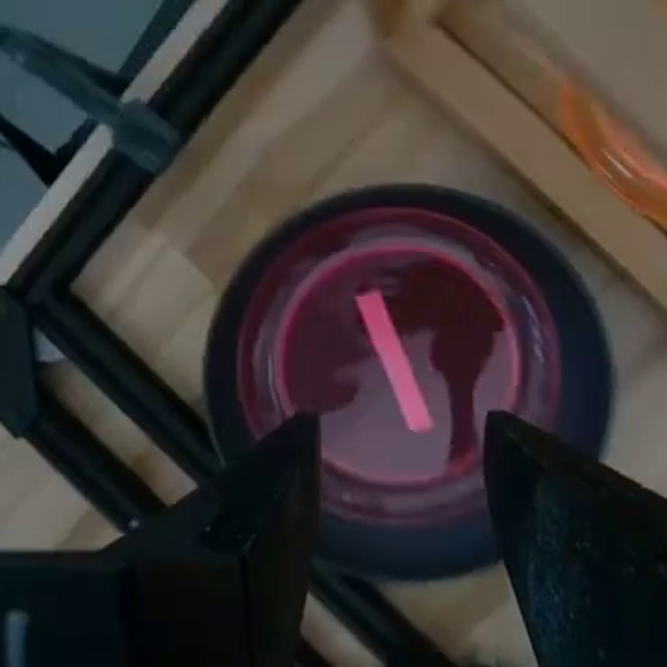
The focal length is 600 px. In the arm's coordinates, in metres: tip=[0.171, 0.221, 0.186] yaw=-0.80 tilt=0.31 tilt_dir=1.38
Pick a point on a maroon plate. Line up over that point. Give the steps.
Maroon plate: at (401, 352)
Going straight down, the gripper lands at: (450, 341)
Error right in the picture ≈ -0.025 m
Error up in the picture ≈ -0.007 m
Picture right, in the arm's axes = (cos(yaw), sin(yaw)) = (cos(-0.80), sin(-0.80)) = (0.697, -0.717)
Picture up, in the arm's axes = (-sin(yaw), cos(yaw)) = (0.717, 0.697)
Move = error right × picture right + error up × picture up = -0.025 × (0.697, -0.717) + (-0.007) × (0.717, 0.697) = (-0.022, 0.013) m
Goal = tip + move = (0.171, 0.221) + (-0.022, 0.013) = (0.149, 0.234) m
Distance to move = √((-0.022)² + 0.013²) = 0.026 m
Lined up already (within 0.02 m)? 0.026 ≥ 0.02, so no
